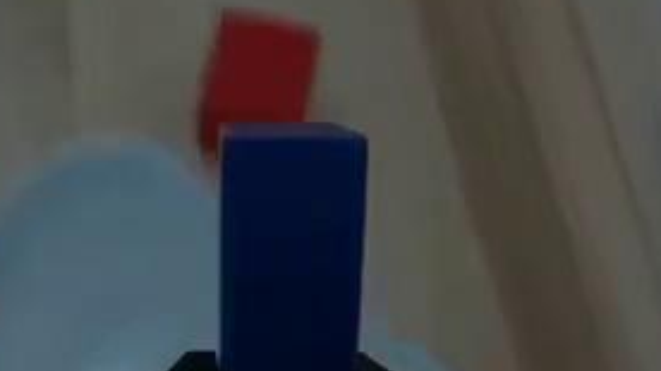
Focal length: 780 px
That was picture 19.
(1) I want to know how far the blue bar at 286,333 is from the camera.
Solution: 7.9 cm
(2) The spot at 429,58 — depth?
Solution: 25.1 cm
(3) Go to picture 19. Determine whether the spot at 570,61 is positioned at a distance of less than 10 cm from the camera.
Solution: no
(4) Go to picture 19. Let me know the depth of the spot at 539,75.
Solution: 25.5 cm
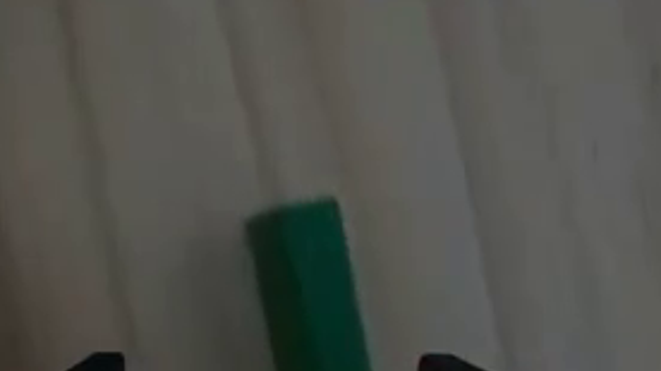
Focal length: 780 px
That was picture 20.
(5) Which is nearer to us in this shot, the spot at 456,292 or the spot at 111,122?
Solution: the spot at 111,122
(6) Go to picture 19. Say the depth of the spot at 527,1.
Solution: 26.3 cm
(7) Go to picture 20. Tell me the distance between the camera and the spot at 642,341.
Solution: 22.2 cm
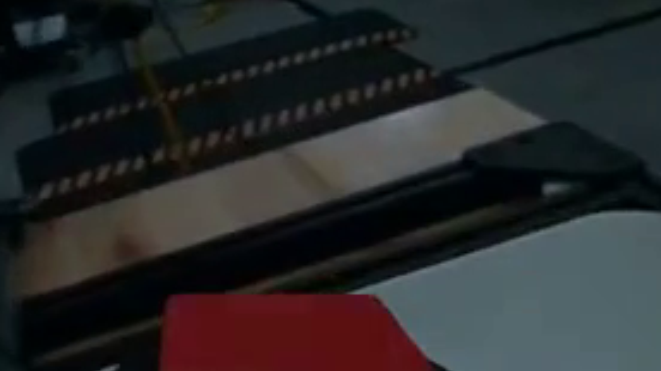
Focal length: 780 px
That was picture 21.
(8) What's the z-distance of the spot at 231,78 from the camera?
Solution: 295.5 cm
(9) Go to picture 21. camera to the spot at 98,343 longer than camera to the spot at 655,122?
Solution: no
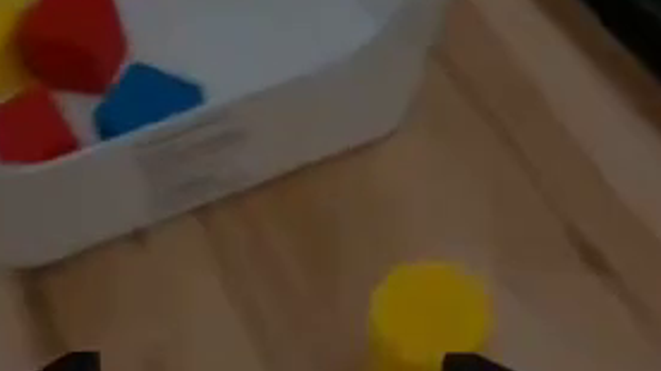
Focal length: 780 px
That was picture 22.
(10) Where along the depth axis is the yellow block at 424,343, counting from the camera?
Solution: 19.1 cm
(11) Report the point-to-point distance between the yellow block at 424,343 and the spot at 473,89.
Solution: 14.6 cm
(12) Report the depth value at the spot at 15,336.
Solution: 25.1 cm
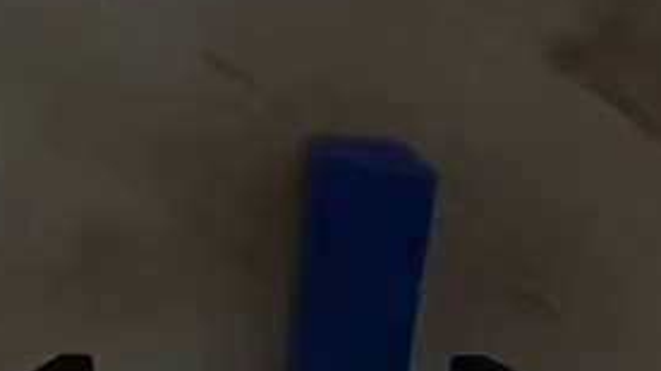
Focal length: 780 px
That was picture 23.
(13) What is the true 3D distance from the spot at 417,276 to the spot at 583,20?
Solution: 4.1 cm
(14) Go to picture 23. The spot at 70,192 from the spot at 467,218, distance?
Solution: 6.0 cm
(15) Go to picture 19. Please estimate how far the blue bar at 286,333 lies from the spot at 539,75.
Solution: 19.4 cm
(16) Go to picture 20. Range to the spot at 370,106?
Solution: 20.0 cm
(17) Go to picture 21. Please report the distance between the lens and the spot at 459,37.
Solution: 308.6 cm
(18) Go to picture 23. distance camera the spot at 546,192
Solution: 11.7 cm
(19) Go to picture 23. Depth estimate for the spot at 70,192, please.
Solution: 11.7 cm
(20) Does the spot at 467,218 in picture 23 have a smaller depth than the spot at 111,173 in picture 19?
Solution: yes
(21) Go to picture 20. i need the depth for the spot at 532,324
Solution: 20.9 cm
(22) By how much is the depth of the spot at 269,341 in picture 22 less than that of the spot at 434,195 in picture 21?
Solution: 14.9 cm
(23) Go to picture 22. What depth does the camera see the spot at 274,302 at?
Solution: 26.0 cm
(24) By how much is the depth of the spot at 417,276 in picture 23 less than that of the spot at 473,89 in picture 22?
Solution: 20.7 cm
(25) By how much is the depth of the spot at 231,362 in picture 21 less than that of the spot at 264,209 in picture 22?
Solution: 19.9 cm
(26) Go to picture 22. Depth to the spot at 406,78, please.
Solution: 27.2 cm
